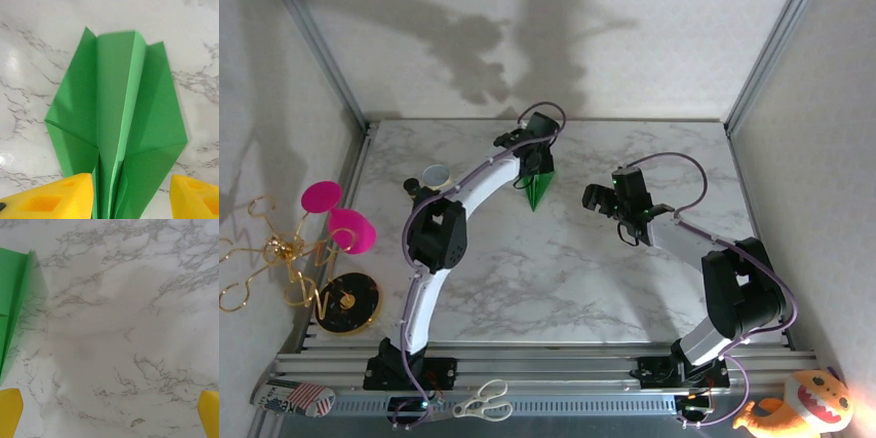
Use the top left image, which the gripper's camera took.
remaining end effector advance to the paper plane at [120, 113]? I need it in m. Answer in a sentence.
Counting only the direction the gripper points, the paper plane at [120, 113] is ahead of the jaw tips by 0.06 metres.

